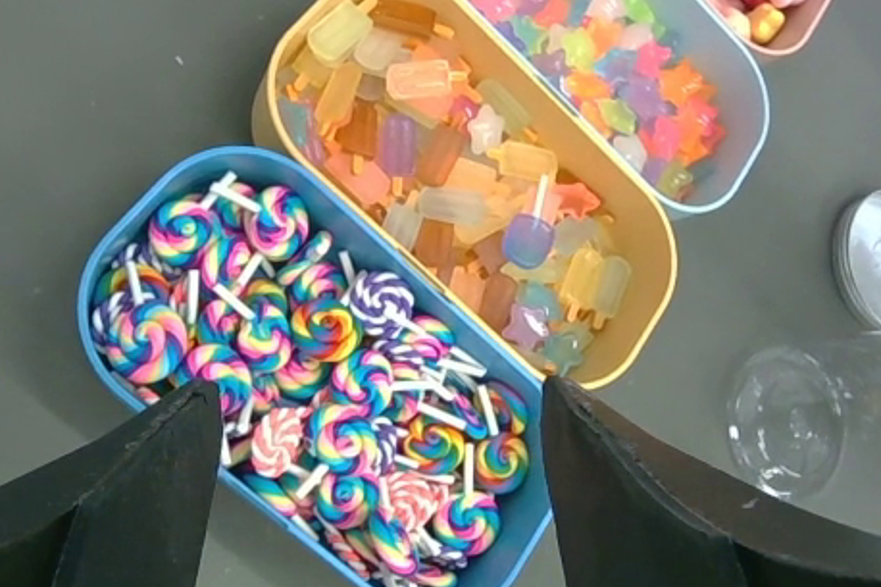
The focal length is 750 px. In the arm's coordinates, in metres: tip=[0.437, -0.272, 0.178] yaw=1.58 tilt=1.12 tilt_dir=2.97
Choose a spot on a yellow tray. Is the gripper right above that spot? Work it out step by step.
Yellow tray: at (643, 231)
Spot straight below the gripper: (269, 427)
Error right in the picture ~ 0.167 m
Error up in the picture ~ 0.088 m
Picture right, in the arm's axes = (cos(yaw), sin(yaw)) = (cos(1.58), sin(1.58)) = (-0.009, 1.000)
Picture up, in the arm's axes = (-sin(yaw), cos(yaw)) = (-1.000, -0.009)
Move = error right * picture right + error up * picture up = 0.167 * (-0.009, 1.000) + 0.088 * (-1.000, -0.009) = (-0.090, 0.166) m
New position = tip + move = (0.437, -0.272) + (-0.090, 0.166) = (0.347, -0.106) m
Length of the move = sqrt((-0.090)**2 + 0.166**2) = 0.189 m
Lined up (within 0.02 m)? 0.189 >= 0.02, so no
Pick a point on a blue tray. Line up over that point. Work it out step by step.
Blue tray: at (485, 580)
Spot straight below the gripper: (269, 427)
Error right in the picture ~ 0.085 m
Error up in the picture ~ -0.055 m
Picture right, in the arm's axes = (cos(yaw), sin(yaw)) = (cos(1.58), sin(1.58)) = (-0.009, 1.000)
Picture up, in the arm's axes = (-sin(yaw), cos(yaw)) = (-1.000, -0.009)
Move = error right * picture right + error up * picture up = 0.085 * (-0.009, 1.000) + (-0.055) * (-1.000, -0.009) = (0.054, 0.085) m
New position = tip + move = (0.437, -0.272) + (0.054, 0.085) = (0.491, -0.187) m
Length of the move = sqrt(0.054**2 + 0.085**2) = 0.101 m
Lined up before the move (within 0.02 m)? 0.101 >= 0.02, so no
